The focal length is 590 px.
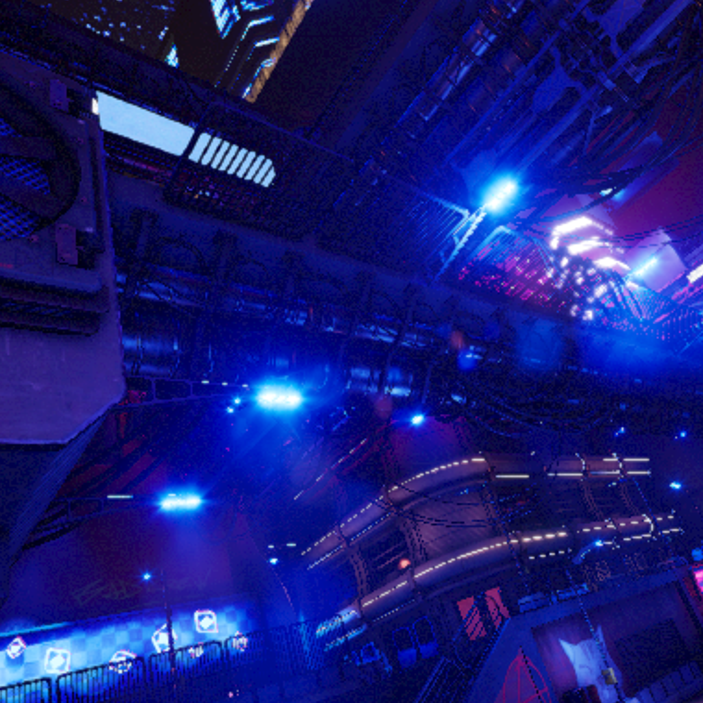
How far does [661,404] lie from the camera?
25.5 meters

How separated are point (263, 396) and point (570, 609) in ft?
55.7

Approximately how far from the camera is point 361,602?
3297cm

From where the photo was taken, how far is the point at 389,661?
3178 cm

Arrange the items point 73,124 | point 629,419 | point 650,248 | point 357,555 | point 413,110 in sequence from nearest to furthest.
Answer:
1. point 73,124
2. point 413,110
3. point 629,419
4. point 357,555
5. point 650,248

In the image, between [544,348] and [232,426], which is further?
[232,426]

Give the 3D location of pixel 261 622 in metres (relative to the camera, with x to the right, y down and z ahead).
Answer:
(-4.03, 12.77, 28.22)

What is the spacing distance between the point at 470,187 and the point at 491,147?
1413 mm

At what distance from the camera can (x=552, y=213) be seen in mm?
54794

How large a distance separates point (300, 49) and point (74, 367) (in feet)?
260

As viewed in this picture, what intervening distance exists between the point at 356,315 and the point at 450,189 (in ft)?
20.2

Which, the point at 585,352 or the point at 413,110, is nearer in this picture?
the point at 413,110

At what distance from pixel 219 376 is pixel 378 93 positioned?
32.6 feet

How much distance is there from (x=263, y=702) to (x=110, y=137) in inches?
700

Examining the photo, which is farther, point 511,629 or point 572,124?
point 511,629

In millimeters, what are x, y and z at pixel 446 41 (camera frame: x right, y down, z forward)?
(2781, -8714, 16730)

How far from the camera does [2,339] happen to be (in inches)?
302

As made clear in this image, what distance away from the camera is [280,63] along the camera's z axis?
266ft

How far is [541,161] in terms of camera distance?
15.4 m

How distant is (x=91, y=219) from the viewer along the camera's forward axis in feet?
26.9

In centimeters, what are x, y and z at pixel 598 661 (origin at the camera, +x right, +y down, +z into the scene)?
(925, 1157, 2074)

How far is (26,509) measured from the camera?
8.98 metres

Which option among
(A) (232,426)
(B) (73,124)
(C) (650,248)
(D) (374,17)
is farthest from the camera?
(D) (374,17)
